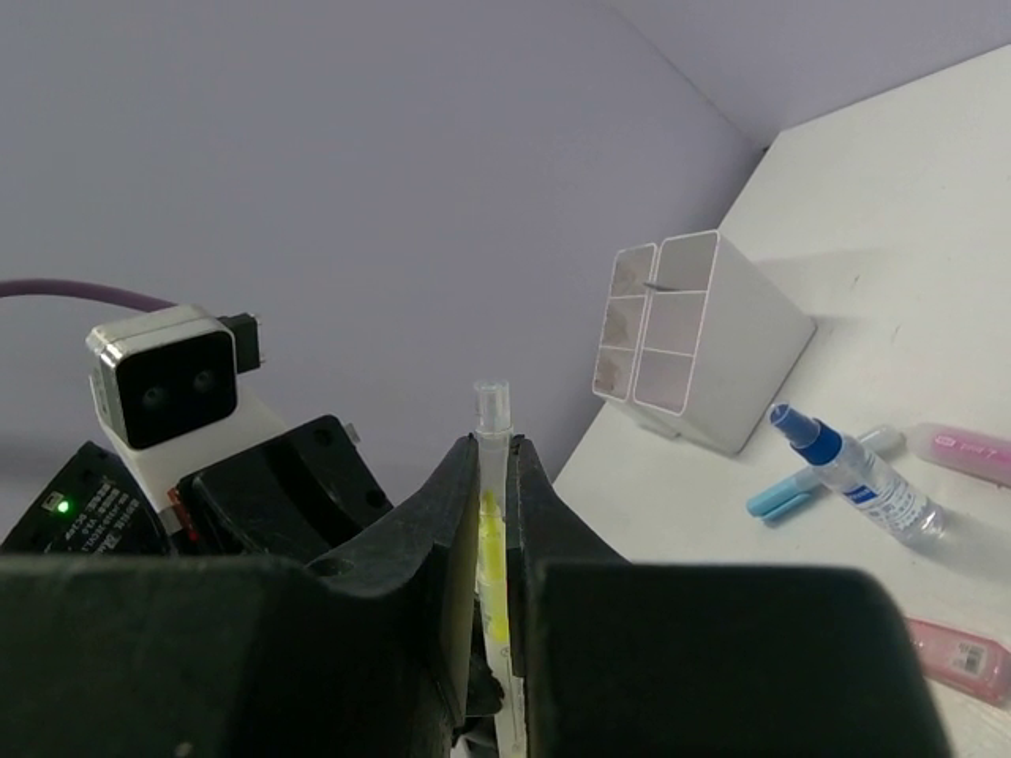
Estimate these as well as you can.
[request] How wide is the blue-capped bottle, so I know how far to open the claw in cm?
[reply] 2.9
